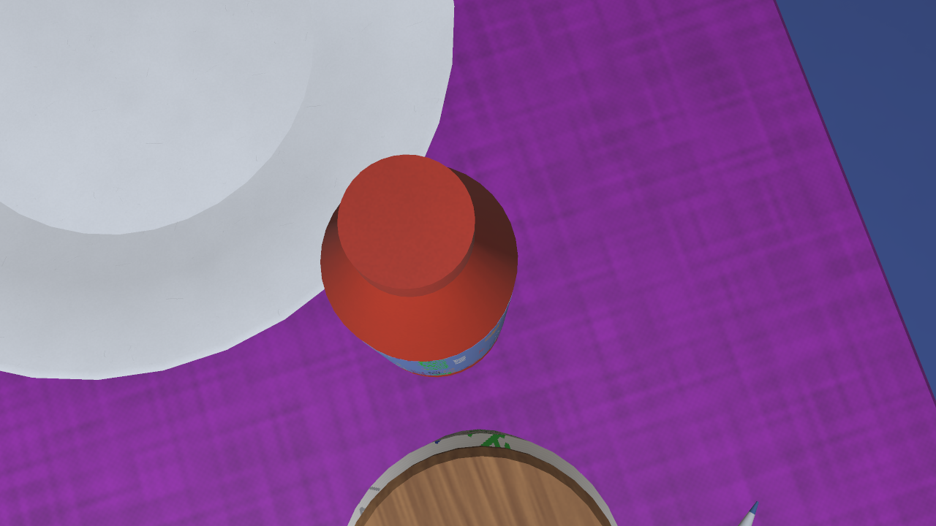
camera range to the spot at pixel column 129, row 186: 36.2 centimeters
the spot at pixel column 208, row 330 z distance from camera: 33.6 centimeters
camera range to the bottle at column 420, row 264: 20.0 centimeters
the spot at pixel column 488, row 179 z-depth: 36.6 centimeters
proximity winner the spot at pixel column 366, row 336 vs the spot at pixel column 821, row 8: The spot at pixel column 366, row 336
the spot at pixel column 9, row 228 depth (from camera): 35.8 centimeters
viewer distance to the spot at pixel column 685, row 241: 36.1 centimeters
